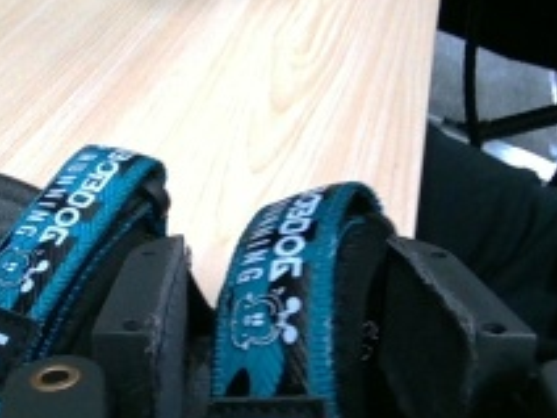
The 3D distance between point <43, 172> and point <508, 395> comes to 17 centimetres.
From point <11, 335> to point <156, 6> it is 23 centimetres.
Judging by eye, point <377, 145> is 27 centimetres from the camera.
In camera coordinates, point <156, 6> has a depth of 29 centimetres.
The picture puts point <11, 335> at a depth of 9 centimetres.
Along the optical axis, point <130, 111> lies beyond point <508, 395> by 16 centimetres.
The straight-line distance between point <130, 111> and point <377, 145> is 11 centimetres.
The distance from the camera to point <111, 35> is 26 centimetres.
